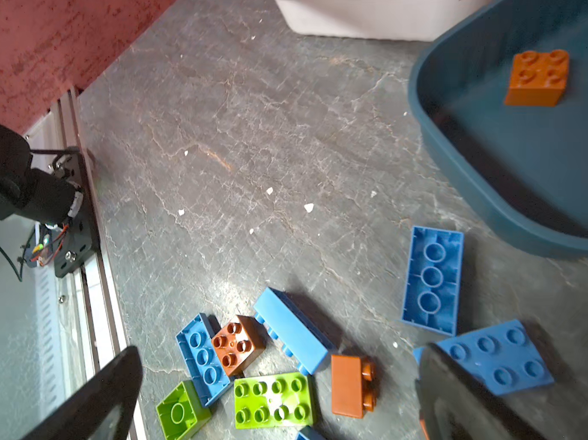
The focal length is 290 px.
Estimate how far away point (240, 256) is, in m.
0.287
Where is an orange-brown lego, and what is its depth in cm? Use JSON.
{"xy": [538, 83], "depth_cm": 21.0}
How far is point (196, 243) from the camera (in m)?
0.316
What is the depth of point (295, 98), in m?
0.335
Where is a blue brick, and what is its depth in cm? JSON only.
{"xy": [289, 327], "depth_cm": 21.1}
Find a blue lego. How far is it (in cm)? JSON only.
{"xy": [495, 352], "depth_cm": 16.9}
